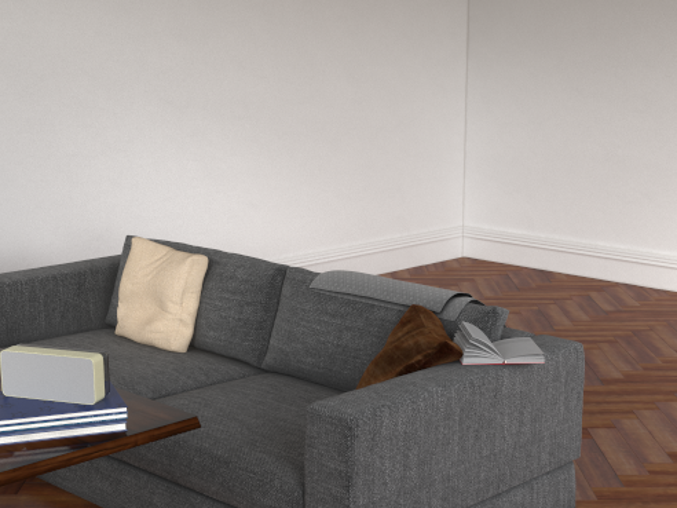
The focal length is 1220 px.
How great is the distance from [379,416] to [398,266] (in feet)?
17.7

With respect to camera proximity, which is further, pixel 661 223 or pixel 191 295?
pixel 661 223

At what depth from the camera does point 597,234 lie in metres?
8.67

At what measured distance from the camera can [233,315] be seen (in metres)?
5.17

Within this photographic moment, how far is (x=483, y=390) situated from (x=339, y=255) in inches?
181

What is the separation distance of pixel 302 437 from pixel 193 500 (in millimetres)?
431

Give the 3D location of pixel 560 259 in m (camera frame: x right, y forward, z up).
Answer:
(1.62, 8.89, -0.04)

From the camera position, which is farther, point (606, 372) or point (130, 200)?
point (130, 200)

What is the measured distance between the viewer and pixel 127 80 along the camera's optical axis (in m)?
7.10

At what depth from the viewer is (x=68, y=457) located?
293 cm

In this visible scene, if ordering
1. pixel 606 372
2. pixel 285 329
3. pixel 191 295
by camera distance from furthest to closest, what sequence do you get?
1. pixel 606 372
2. pixel 191 295
3. pixel 285 329

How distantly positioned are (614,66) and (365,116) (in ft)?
5.69

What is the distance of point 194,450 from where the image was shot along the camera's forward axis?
13.5ft

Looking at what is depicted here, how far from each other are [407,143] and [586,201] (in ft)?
4.43

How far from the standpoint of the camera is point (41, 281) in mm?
5567

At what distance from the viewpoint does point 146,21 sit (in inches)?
281

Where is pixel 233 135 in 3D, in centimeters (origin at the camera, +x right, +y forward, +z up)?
(-66, 773, 74)

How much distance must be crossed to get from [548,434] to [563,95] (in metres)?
4.84

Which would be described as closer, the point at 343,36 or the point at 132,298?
the point at 132,298

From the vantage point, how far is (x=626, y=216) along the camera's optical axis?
8.49 meters

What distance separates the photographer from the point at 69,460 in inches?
116

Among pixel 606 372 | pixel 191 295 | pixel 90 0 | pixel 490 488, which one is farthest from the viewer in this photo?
pixel 90 0

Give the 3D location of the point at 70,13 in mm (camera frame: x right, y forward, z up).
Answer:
(-1470, 6784, 1319)
